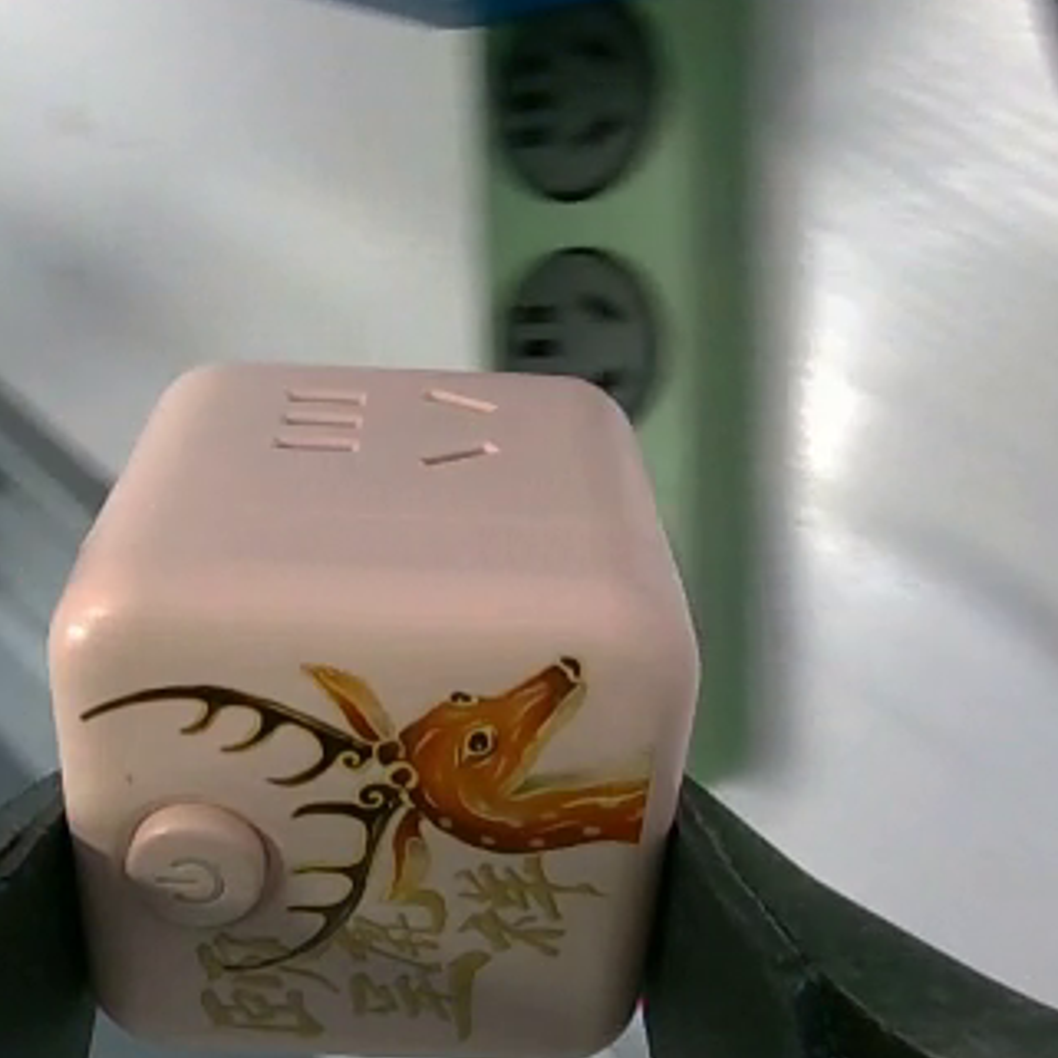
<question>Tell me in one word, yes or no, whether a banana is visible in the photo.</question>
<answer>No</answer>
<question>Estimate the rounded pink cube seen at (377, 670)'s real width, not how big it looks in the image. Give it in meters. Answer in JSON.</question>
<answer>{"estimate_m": 0.055}</answer>
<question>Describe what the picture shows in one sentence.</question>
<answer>A gripper with dark jaws holds a pale pink rounded cube decorated with an orange deer's head and gold characters, with a green strip bearing dark round sockets behind it on a shiny pale surface.</answer>
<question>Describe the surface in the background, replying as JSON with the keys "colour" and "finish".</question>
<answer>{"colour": "silvery white", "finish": "shiny"}</answer>
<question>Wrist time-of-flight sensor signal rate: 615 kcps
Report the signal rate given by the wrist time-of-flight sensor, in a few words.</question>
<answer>615 kcps</answer>
